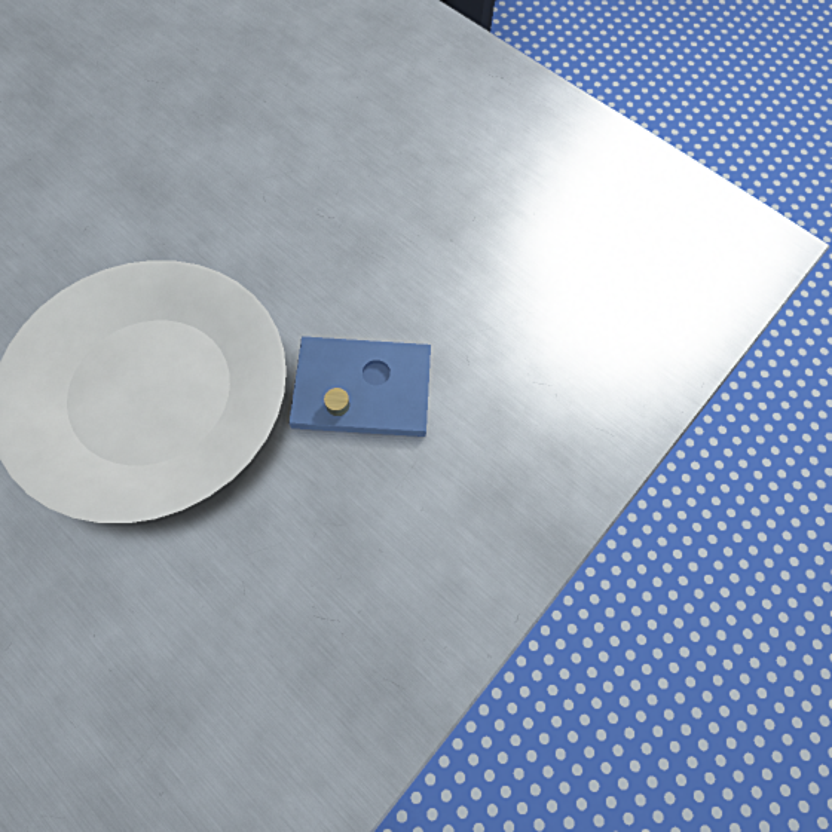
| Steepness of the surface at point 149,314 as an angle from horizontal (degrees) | 20° |
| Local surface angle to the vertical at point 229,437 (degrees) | 69° |
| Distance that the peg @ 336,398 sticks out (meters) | 0.01 m |
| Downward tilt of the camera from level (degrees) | 68° |
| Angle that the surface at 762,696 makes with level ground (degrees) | 0° |
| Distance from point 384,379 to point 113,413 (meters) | 0.20 m |
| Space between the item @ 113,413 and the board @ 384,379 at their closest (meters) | 0.01 m |
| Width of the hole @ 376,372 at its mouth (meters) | 0.02 m |
